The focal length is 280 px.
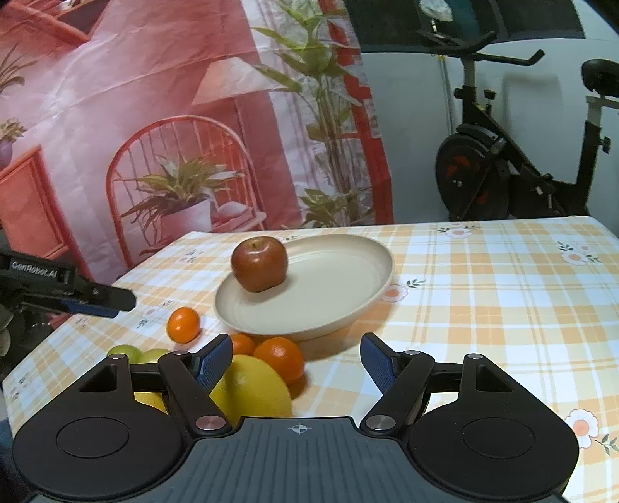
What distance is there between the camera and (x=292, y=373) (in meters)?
0.20

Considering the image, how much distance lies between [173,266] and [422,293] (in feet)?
1.44

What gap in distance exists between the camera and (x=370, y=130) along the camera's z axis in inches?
35.13

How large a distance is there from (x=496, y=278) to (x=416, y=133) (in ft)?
4.39

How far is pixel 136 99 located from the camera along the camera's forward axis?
1.826 ft

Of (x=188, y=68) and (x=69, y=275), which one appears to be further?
(x=188, y=68)

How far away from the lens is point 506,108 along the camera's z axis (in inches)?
36.37

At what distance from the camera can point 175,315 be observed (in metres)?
0.28

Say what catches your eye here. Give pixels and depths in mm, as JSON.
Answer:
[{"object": "yellow fruit", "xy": [252, 389], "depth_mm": 151}, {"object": "orange", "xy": [278, 358], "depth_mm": 194}, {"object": "printed backdrop", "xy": [135, 116], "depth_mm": 573}, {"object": "exercise bike", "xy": [514, 166], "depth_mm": 820}]

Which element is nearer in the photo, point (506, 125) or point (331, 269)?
point (331, 269)

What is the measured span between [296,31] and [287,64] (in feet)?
0.44

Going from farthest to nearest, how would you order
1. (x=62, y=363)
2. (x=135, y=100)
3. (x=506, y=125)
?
(x=506, y=125)
(x=135, y=100)
(x=62, y=363)

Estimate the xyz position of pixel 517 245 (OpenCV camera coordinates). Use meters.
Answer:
(0.271, -0.031, 0.276)

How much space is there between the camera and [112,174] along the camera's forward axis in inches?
23.48

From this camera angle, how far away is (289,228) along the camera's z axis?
887 millimetres

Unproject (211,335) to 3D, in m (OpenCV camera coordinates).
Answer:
(-0.089, 0.068, 0.291)

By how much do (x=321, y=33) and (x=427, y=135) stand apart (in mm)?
850

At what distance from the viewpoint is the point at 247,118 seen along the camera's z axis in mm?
713
